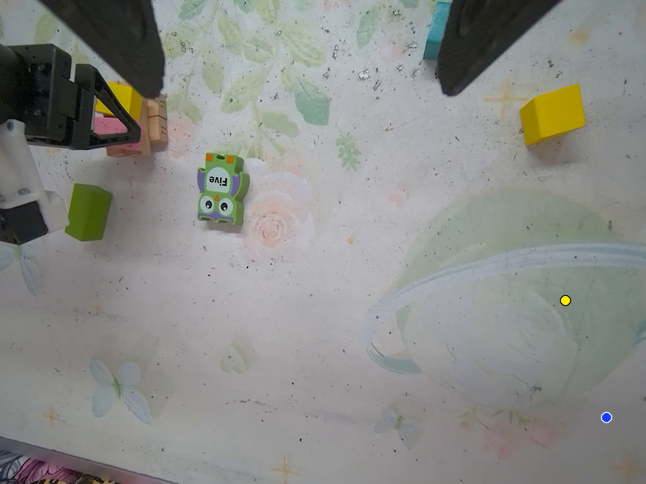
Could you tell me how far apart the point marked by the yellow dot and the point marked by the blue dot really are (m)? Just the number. 0.105
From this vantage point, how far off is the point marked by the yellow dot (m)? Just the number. 0.291
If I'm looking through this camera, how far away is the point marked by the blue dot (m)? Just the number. 0.291
